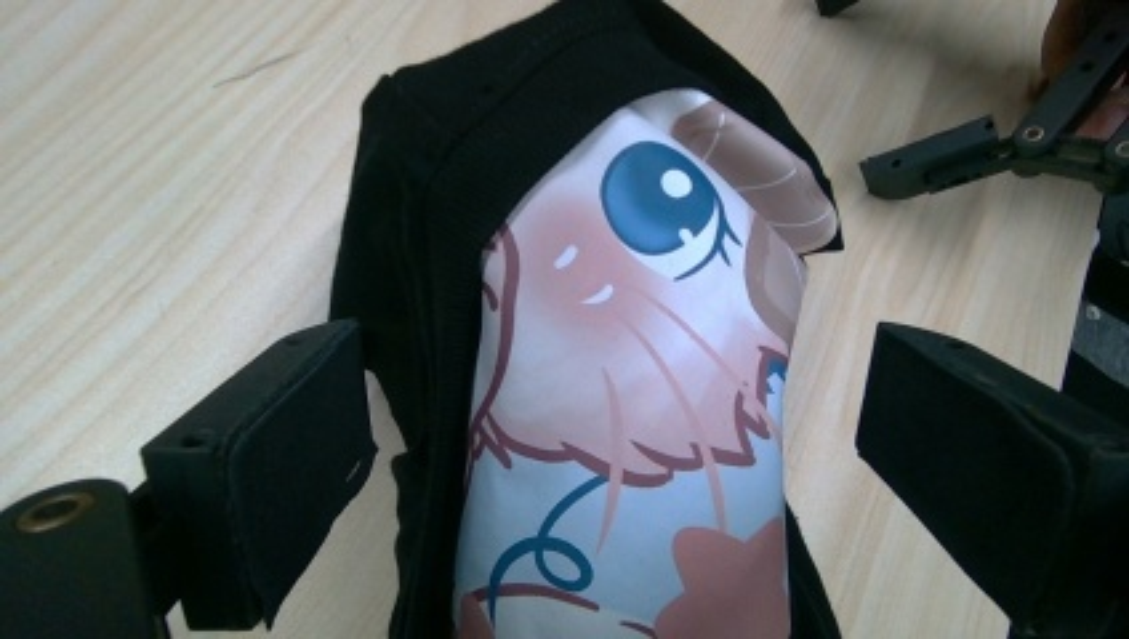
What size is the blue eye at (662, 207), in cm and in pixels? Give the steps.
Physical size ≈ 2.4 cm
Edge pixels: (632, 146), (694, 270)
Apparent size = sqrt((694 - 632)^2 + (270 - 146)^2) = 139 px
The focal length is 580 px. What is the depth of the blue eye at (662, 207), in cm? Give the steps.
Distance from the camera = focal length * physical size / apparent size = 580 * 2.4 / 139 = 10.0 cm
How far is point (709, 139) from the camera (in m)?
0.11
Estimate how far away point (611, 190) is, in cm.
9.6
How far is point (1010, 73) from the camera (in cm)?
25.8
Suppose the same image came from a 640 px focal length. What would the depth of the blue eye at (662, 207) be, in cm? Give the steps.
Distance from the camera = focal length * physical size / apparent size = 640 * 2.4 / 139 = 11.1 cm
